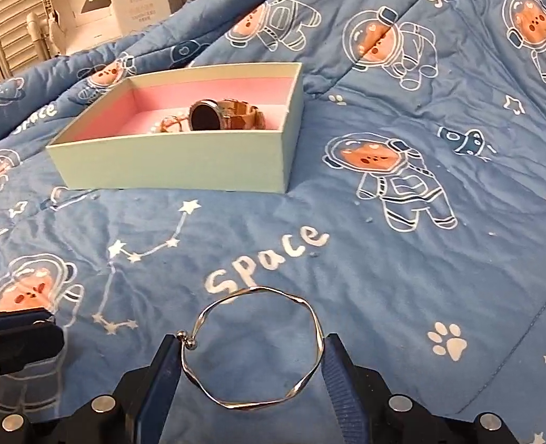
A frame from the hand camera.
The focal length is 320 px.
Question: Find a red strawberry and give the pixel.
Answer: no red strawberry in this image

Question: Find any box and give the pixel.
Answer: (167, 170)

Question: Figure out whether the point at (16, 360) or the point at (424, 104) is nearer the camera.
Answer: the point at (16, 360)

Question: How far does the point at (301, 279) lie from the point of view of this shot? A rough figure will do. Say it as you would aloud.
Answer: seven inches

